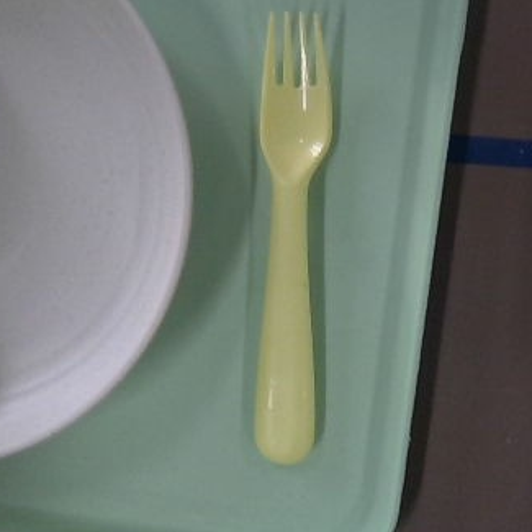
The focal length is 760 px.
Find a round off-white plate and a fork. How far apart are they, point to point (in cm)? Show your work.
Round off-white plate: pixel (74, 167), depth: about 27.2 cm
Fork: pixel (297, 85), depth: about 26.6 cm
Gap across the image: about 8.5 cm
Depth gap = 27.2 - 26.6 = 0.6 cm
Distance = sqrt(gap across the image^2 + depth gap^2) = sqrt(8.5^2 + 0.6^2) = 8.5 cm
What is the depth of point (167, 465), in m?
0.29
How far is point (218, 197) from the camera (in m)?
0.28
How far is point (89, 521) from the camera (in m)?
0.29
